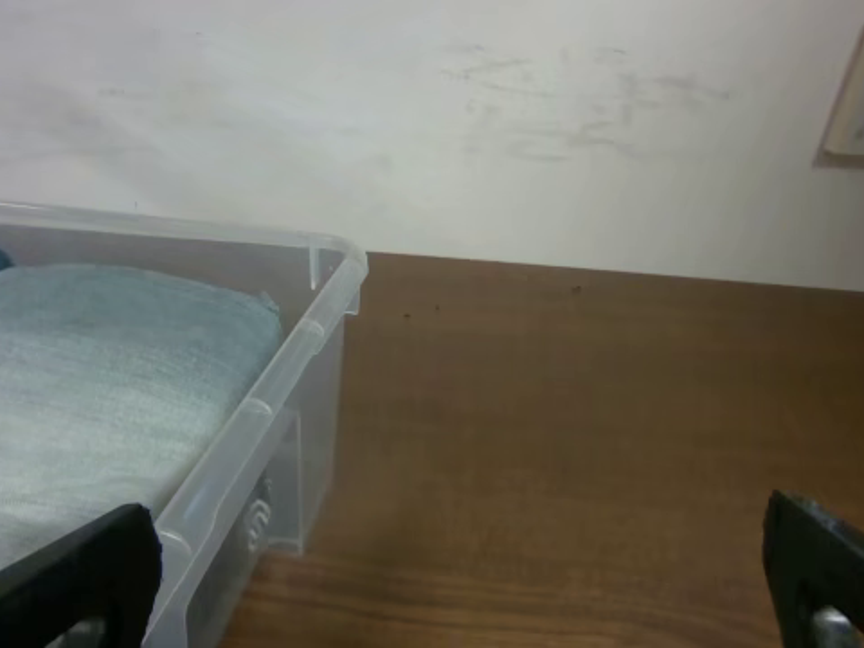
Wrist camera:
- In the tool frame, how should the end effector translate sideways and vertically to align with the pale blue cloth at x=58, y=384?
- Shift 14.2 cm left and 4.0 cm down.
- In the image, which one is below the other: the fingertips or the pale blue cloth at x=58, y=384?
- In the image, the fingertips are below the pale blue cloth at x=58, y=384.
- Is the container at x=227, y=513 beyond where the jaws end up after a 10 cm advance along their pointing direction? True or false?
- False
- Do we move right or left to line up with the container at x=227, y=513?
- Left, no doubt.
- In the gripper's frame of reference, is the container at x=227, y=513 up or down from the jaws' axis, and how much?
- You'd move 4.5 cm down.
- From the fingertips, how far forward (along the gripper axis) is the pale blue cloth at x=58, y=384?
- 11.5 cm forward.
